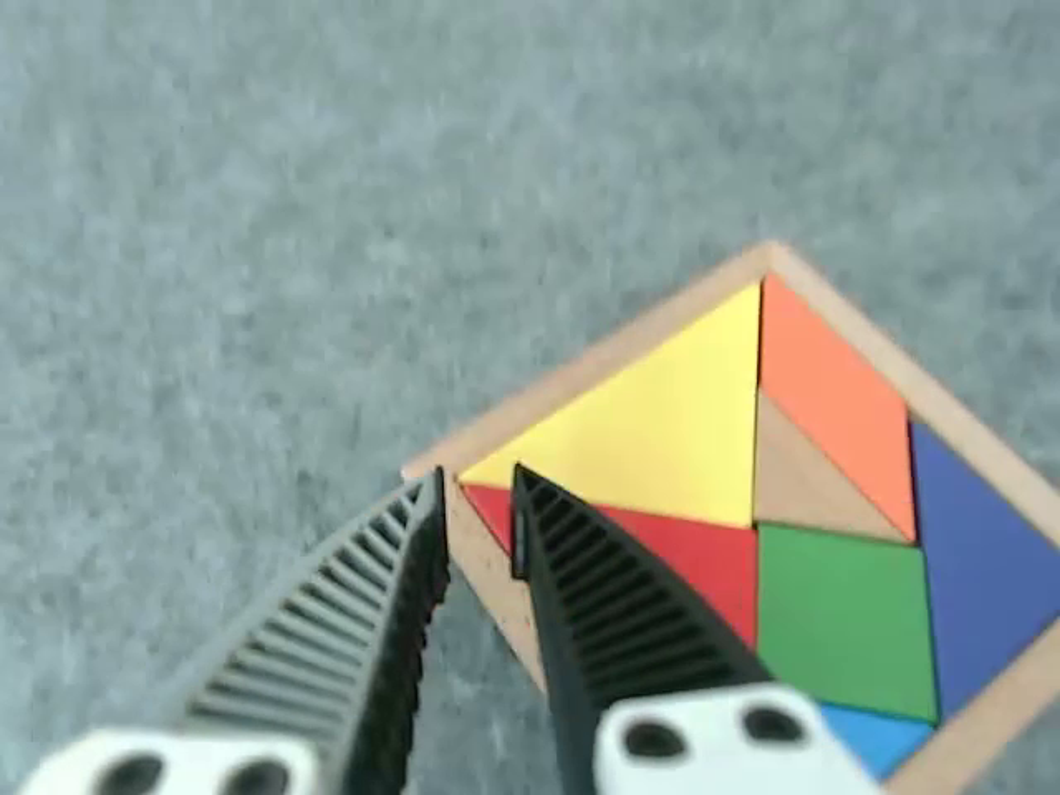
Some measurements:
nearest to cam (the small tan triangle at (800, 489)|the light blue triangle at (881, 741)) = light blue triangle
